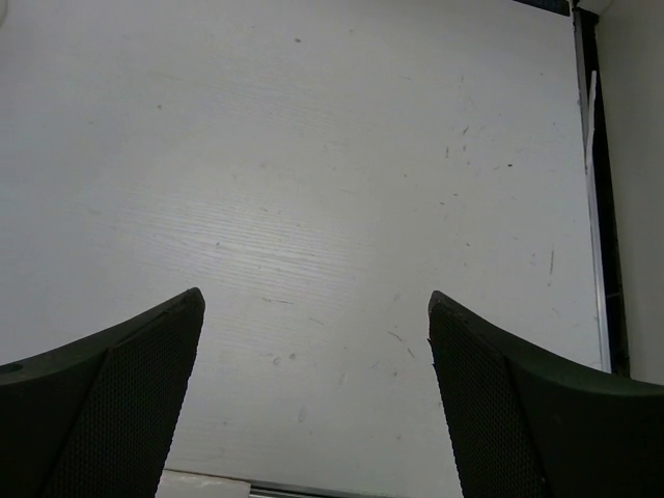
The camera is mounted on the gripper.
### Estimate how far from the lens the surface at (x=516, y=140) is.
20.1 inches.

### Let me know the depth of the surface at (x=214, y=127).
17.3 inches.

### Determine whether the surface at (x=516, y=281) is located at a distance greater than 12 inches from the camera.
Yes.

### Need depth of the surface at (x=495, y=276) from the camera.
17.5 inches.

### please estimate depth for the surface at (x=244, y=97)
18.1 inches.

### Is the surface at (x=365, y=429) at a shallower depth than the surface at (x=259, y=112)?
Yes.

